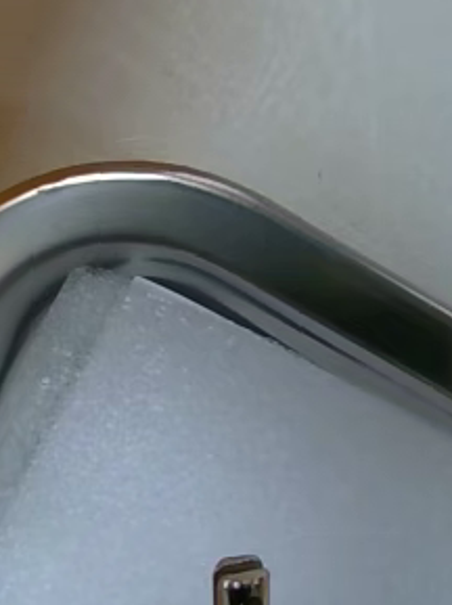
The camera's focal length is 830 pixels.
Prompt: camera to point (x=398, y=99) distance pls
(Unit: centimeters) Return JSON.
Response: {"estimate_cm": 14.7}

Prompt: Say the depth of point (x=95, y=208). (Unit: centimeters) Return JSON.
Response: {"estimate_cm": 12.0}

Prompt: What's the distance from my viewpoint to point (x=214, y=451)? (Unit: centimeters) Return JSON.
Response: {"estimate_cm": 15.6}

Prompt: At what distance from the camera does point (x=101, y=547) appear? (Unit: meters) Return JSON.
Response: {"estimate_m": 0.160}

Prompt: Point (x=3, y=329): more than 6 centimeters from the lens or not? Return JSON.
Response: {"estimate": true}

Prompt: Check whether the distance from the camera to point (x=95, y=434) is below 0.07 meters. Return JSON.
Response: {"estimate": false}

